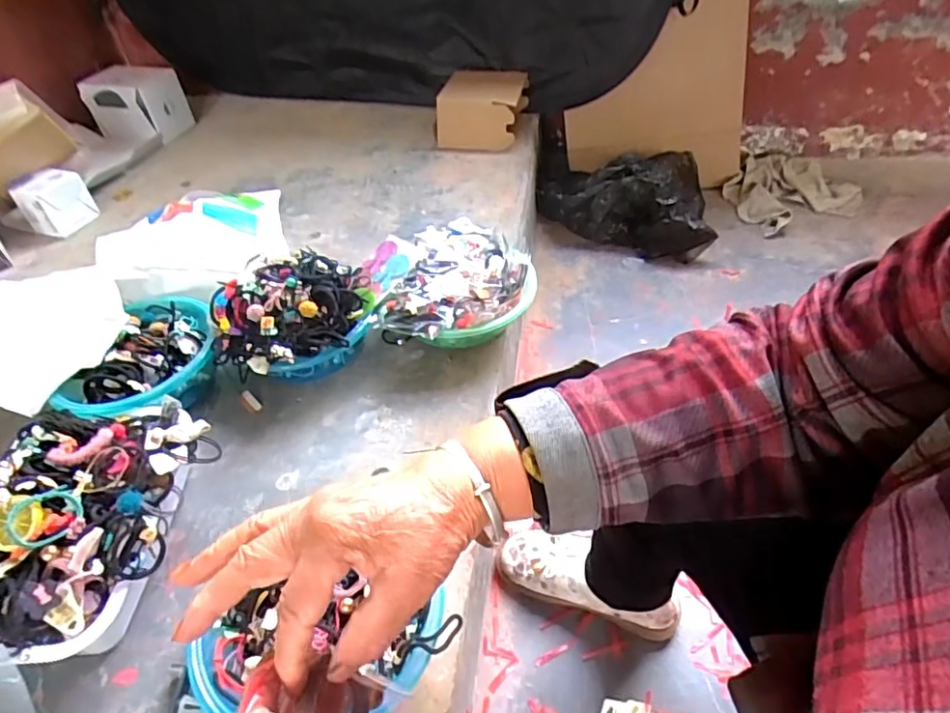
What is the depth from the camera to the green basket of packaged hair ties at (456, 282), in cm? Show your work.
Edges: (378, 301), (532, 300)
True span across the line of sight ~ 22.8 cm
Span in pixels = sqrt((532 - 378)**2 + (301 - 300)**2) = 154 px
Focal length ~ 570 px
Depth = focal length * true span / span in pixels = 570 * 22.8 / 154 = 84.4 cm
